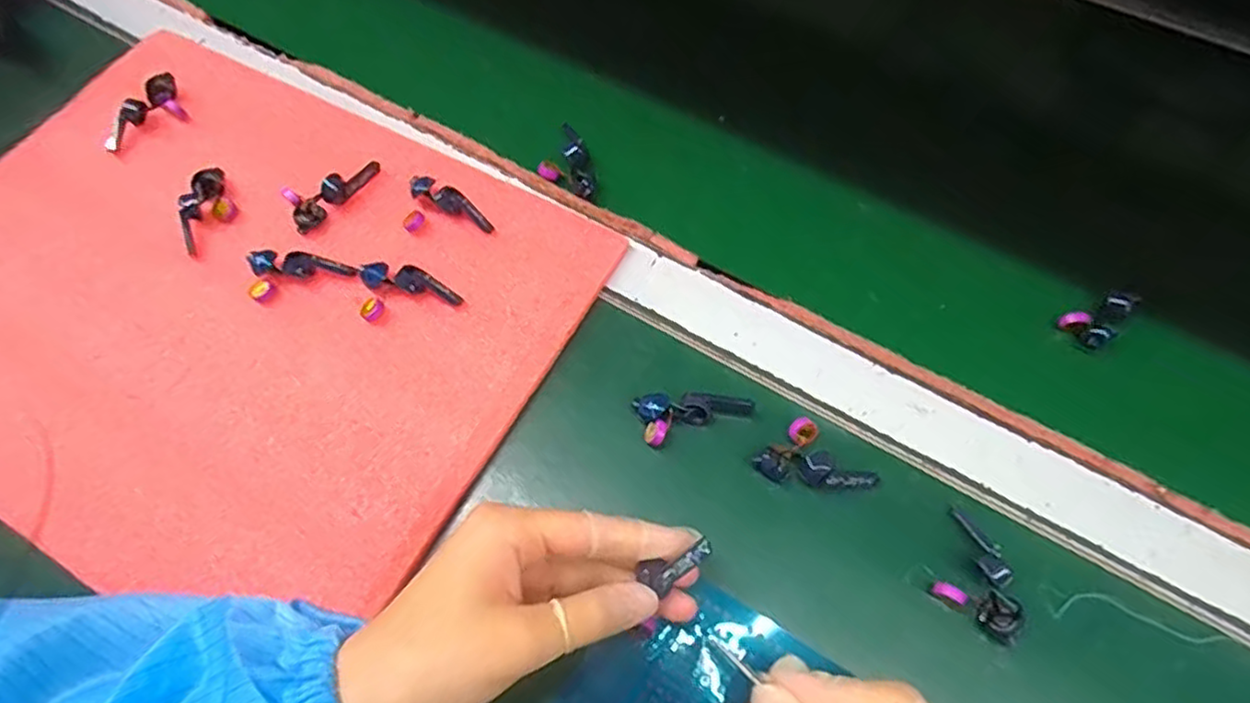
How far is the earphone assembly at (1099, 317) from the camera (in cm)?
33.0
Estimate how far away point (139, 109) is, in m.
0.388
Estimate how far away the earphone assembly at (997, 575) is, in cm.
28.1
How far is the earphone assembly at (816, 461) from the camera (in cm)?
30.1
